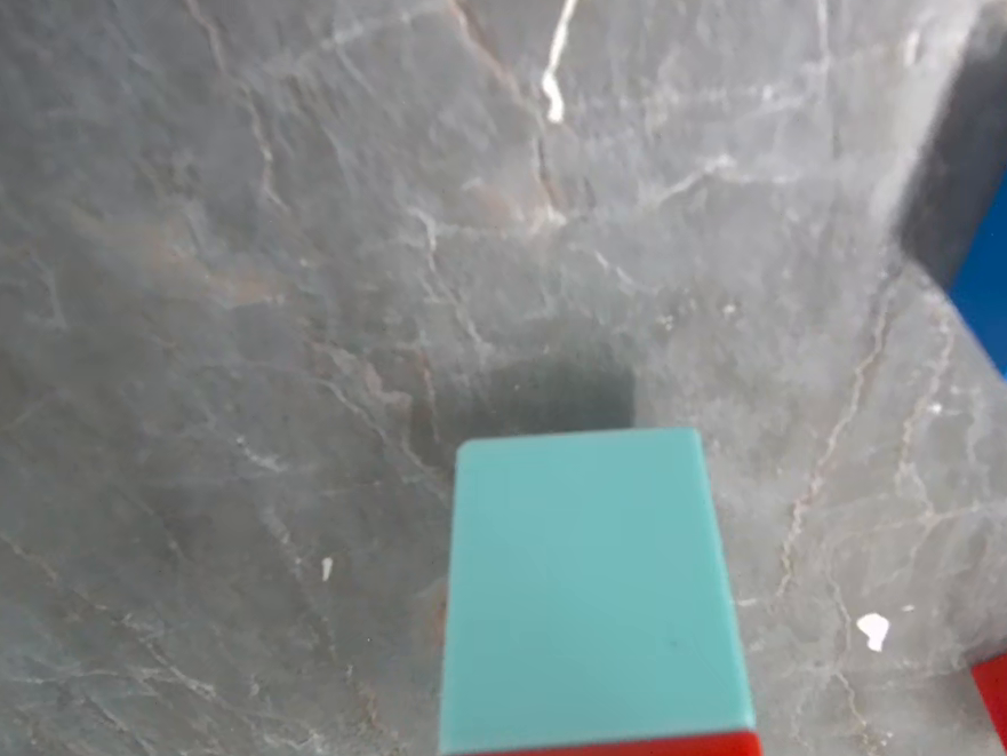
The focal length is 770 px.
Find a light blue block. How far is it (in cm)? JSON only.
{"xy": [592, 638], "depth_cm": 8.1}
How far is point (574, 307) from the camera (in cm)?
10.6
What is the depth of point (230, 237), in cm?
9.8
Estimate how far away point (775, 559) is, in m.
0.14
